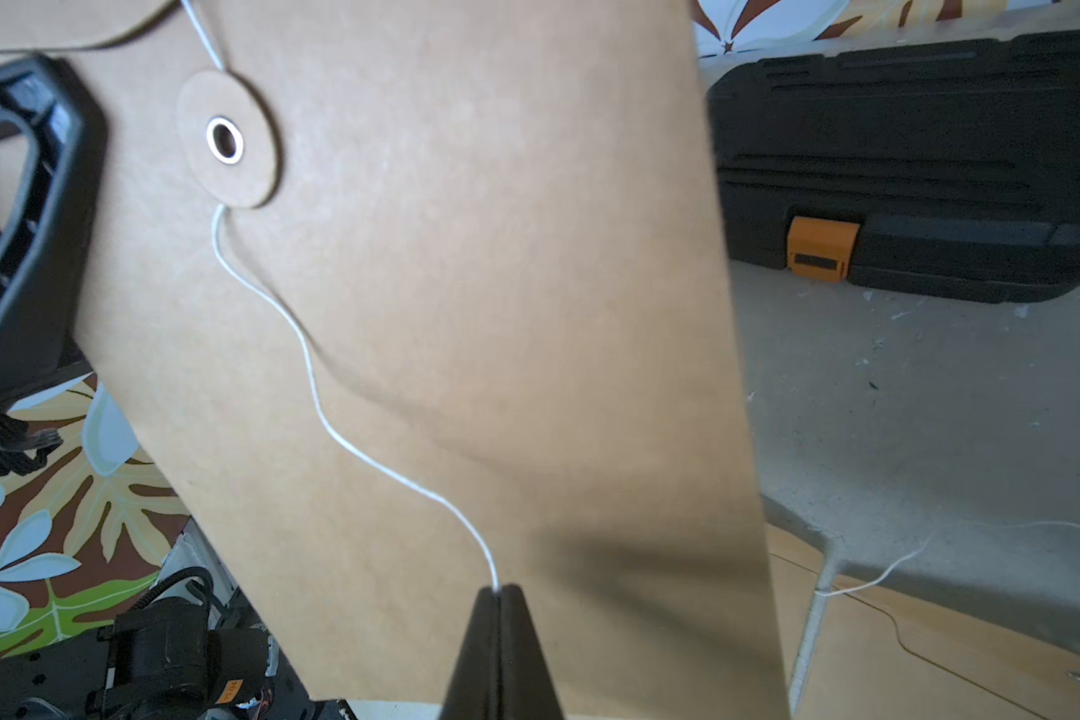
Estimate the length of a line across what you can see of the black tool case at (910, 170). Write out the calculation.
Actual size ≈ 16.1 cm
Edges: (899, 46), (921, 293)
Size in pixels = √((921 - 899)² + (293 - 46)²) = 248 px
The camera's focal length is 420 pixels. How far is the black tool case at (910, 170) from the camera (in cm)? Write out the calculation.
Distance from the camera = focal length · actual size / size in pixels = 420 · 16.1 / 248 = 27.3 cm
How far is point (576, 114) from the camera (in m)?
0.064
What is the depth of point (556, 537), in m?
0.103
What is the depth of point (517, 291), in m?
0.081
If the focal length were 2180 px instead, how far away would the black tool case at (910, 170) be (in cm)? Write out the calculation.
Distance from the camera = focal length · actual size / size in pixels = 2180 · 16.1 / 248 = 141.5 cm
